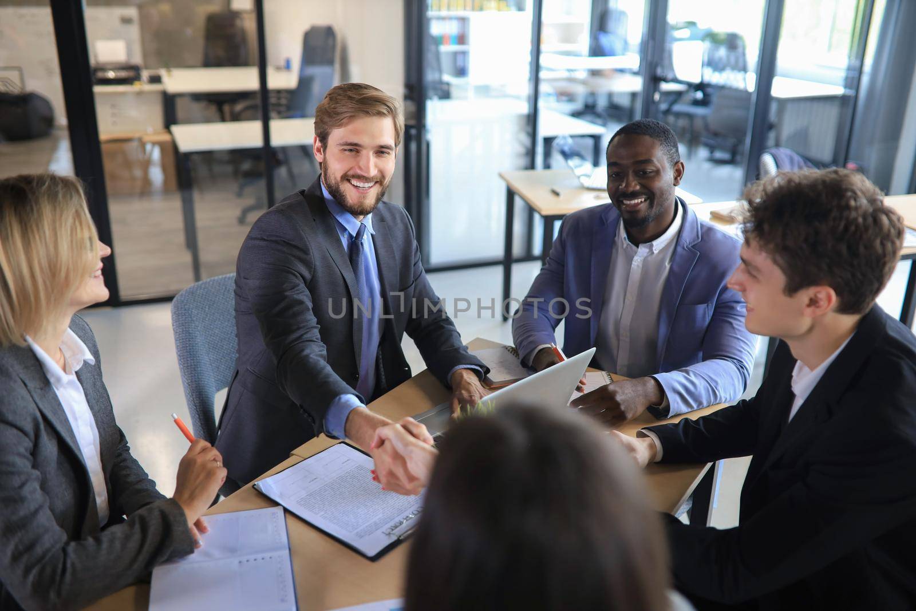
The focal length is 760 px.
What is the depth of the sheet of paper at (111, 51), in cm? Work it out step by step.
Edge pixels: (94, 51), (127, 51)
Physical size ≈ 17.4 cm
Apparent size = 127 - 94 = 33 px
Depth = focal length * physical size / apparent size = 760 * 17.4 / 33 = 400.7 cm
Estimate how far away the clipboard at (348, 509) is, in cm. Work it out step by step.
Edge pixels: (253, 485), (422, 499)
Physical size ≈ 32.0 cm
Apparent size = sqrt((422 - 253)^2 + (499 - 485)^2) = 170 px
Depth = focal length * physical size / apparent size = 760 * 32.0 / 170 = 143.1 cm
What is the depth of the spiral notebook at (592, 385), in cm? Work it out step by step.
Edge pixels: (570, 399), (612, 380)
Physical size ≈ 12.5 cm
Apparent size = sqrt((612 - 570)^2 + (399 - 380)^2) = 46 px
Depth = focal length * physical size / apparent size = 760 * 12.5 / 46 = 206.5 cm
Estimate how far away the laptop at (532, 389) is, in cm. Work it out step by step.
Edge pixels: (415, 418), (596, 349)
Physical size ≈ 40.0 cm
Apparent size = sqrt((596 - 415)^2 + (418 - 349)^2) = 194 px
Depth = focal length * physical size / apparent size = 760 * 40.0 / 194 = 156.7 cm
